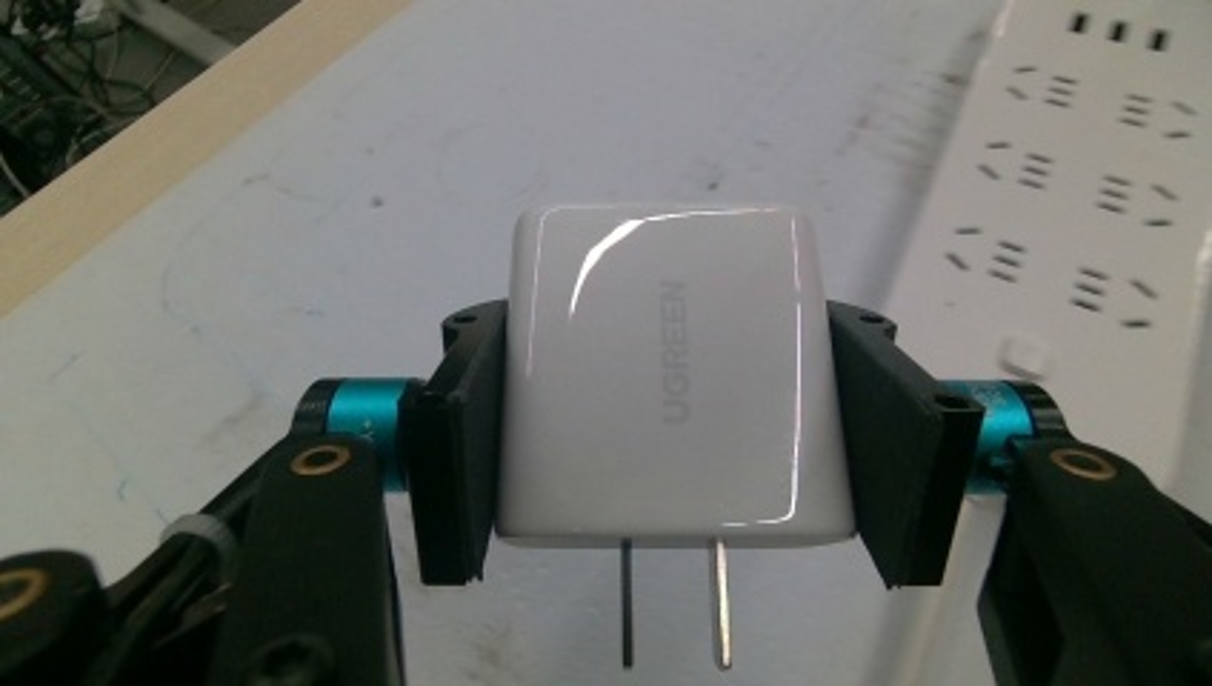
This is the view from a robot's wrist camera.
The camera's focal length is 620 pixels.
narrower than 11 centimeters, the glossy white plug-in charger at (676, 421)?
Yes
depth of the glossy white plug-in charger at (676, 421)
Estimated at 3.5 inches.
